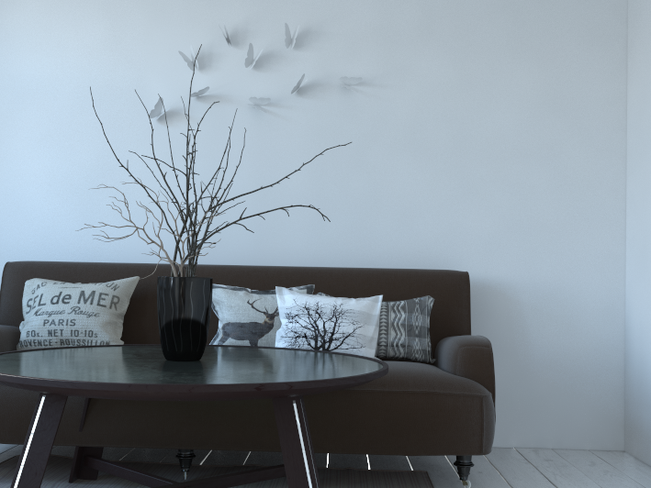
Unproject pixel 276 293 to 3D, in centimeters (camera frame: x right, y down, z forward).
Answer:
(-21, 21, 344)

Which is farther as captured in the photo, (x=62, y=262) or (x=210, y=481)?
(x=62, y=262)

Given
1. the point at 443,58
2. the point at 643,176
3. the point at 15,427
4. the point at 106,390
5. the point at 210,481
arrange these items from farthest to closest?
the point at 443,58 → the point at 643,176 → the point at 15,427 → the point at 210,481 → the point at 106,390

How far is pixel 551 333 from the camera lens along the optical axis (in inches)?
153

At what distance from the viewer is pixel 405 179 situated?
3936mm

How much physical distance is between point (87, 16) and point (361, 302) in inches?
78.3

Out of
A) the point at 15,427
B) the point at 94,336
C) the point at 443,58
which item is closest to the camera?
the point at 15,427

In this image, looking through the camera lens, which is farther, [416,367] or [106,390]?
[416,367]

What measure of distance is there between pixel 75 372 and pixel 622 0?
10.3 ft

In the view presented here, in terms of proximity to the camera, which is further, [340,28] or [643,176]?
[340,28]

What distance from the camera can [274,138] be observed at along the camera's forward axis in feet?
13.0

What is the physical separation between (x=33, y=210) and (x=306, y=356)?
1.83m

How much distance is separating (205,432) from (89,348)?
0.54 m

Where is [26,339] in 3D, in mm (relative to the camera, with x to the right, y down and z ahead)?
(-1266, 406, 3414)

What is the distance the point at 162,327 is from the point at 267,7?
79.3 inches

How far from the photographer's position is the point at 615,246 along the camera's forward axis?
3904 millimetres

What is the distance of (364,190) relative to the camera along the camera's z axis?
12.9 feet

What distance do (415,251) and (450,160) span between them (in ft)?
1.54

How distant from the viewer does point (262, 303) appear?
11.2 feet

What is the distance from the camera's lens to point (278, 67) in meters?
3.97

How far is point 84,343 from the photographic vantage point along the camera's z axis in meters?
3.41

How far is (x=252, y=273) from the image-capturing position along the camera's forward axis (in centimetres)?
369

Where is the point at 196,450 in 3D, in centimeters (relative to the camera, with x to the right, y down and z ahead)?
(-57, 92, 361)
